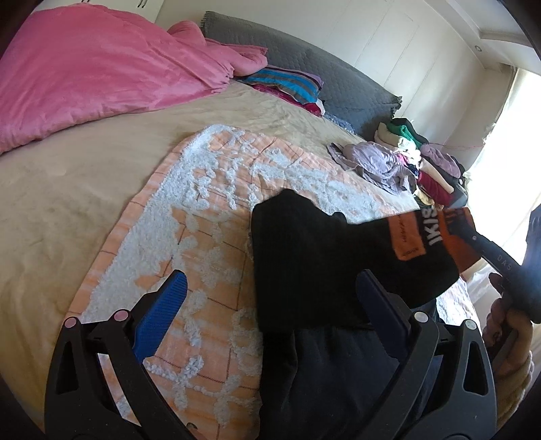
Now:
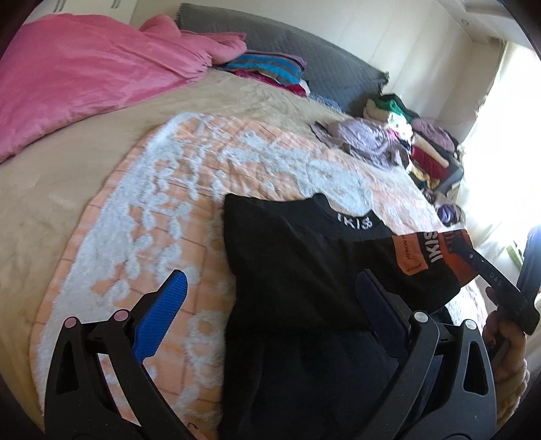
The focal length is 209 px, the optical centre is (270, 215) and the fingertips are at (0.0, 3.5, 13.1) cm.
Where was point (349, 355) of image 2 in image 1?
[362, 351]
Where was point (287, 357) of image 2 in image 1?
[314, 349]
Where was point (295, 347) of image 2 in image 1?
[321, 340]
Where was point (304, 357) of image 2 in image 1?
[328, 350]
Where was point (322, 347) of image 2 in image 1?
[341, 343]
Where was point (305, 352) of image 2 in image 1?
[328, 346]
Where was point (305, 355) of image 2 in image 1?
[328, 348]
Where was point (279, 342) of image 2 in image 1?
[309, 336]
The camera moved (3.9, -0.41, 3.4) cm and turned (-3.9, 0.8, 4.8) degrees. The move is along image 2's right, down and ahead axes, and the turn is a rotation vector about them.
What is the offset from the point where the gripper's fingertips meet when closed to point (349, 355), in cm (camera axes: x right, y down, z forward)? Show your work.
In image 1: (362, 351)
Lens distortion: too large to triangulate
Depth: about 16.3 cm
Right of the camera: about 8.0 cm
Down from the camera: about 14.0 cm
Offset = (right, down, depth) - fingertips = (8.0, 14.0, 16.3) - (0.0, 3.5, 13.1) = (8.0, 10.5, 3.2) cm
Between the fingers? no
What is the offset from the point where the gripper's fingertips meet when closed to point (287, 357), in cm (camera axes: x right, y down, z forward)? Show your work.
In image 1: (314, 349)
Lens distortion: too large to triangulate
Depth: about 14.7 cm
Right of the camera: about 1.4 cm
Down from the camera: about 12.0 cm
Offset = (right, down, depth) - fingertips = (1.4, 12.0, 14.7) - (0.0, 3.5, 13.1) = (1.4, 8.5, 1.6) cm
Between the fingers? no
